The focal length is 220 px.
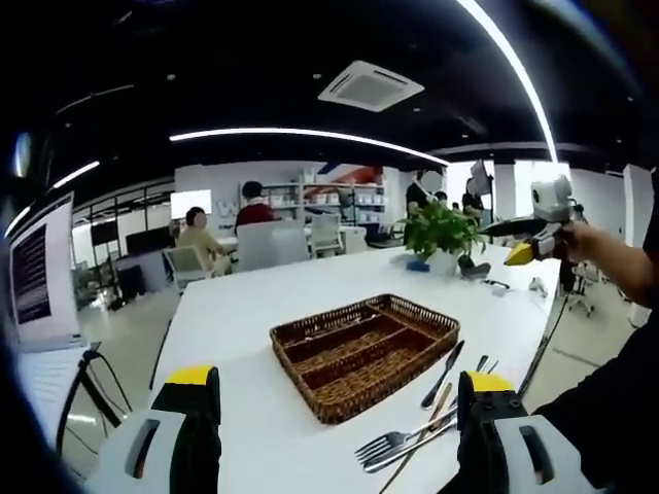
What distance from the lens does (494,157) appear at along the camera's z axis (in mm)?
3752

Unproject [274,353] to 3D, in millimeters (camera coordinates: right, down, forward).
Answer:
(-145, 191, 432)

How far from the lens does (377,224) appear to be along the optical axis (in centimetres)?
530.4

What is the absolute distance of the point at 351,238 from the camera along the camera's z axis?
10.469 ft

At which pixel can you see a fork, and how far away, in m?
[389, 447], 0.198 m

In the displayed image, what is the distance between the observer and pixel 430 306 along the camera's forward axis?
625 millimetres

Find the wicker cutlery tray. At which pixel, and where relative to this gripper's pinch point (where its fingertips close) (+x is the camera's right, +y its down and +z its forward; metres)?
[367, 351], offset (0.050, 0.107, 0.254)

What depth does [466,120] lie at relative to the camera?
103.02 inches

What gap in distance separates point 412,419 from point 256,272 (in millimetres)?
1023

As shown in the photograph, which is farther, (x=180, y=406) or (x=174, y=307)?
(x=174, y=307)

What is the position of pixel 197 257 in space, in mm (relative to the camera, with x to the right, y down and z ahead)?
(-1379, -79, 1756)

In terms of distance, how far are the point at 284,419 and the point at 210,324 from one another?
1.355 feet

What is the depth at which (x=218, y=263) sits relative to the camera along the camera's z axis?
2007 mm

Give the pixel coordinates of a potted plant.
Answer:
(441,227)

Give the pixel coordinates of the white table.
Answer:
(267, 298)

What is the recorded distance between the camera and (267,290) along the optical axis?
0.824m

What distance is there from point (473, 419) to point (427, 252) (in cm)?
88.4

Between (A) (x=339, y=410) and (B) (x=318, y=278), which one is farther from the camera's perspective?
(B) (x=318, y=278)

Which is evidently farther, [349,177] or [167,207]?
[349,177]

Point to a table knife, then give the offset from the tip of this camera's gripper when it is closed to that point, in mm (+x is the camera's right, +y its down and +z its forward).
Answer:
(442,375), offset (189, 151, 210)

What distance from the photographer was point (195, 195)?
233.0cm

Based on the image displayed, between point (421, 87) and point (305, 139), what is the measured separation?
128.54 inches
